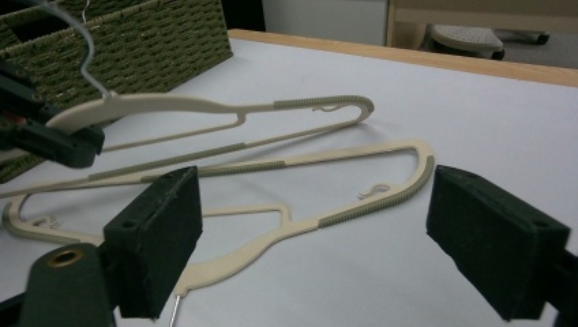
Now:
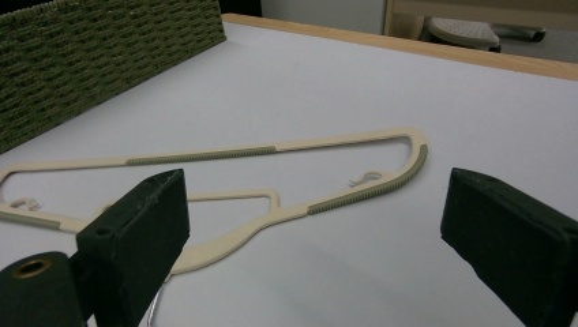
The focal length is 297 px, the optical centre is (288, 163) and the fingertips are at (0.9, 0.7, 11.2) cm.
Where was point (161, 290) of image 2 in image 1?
[178, 303]
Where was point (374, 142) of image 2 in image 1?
[381, 154]
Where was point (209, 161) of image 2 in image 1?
[220, 176]
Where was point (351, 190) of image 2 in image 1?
[360, 202]
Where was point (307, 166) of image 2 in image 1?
[316, 180]
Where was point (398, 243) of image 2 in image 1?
[409, 254]
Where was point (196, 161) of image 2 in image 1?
[208, 177]
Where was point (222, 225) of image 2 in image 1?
[236, 239]
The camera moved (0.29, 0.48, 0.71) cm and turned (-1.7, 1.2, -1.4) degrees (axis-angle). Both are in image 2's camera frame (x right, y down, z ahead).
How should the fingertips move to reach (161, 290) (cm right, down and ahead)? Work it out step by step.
Same point in image 1: (178, 303)
Lens distortion: small
Corrected for the turn = (178, 303) rotated by (1.7, -1.2, 1.4) degrees = (169, 291)
Parallax in x = 169 − 161 = 8 px, too small to triangulate
Depth ≈ 19.0 cm
Right of the camera = (x − centre x) × depth / focal length = (161 − 288) × 19.0 / 297 = -8.1 cm
Down from the camera = (y − centre y) × depth / focal length = (290 − 163) × 19.0 / 297 = 8.1 cm
Offset = (right, down, depth) − fingertips = (-8.1, 8.1, 19.0) − (0.9, 0.7, 11.2) = (-9.0, 7.4, 7.8) cm
Between the fingers? no
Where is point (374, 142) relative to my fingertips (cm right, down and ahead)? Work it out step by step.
Same point in image 1: (381, 154)
Lens distortion: small
Corrected for the turn = (381, 154) rotated by (1.7, -1.2, 1.4) degrees = (375, 147)
Parallax in y = 147 − 142 = 5 px, too small to triangulate
Depth ≈ 27.6 cm
Right of the camera = (x − centre x) × depth / focal length = (374 − 288) × 27.6 / 297 = 8.0 cm
Down from the camera = (y − centre y) × depth / focal length = (142 − 163) × 27.6 / 297 = -2.0 cm
Offset = (right, down, depth) − fingertips = (8.0, -2.0, 27.6) − (0.9, 0.7, 11.2) = (7.1, -2.7, 16.4) cm
Between the fingers? no
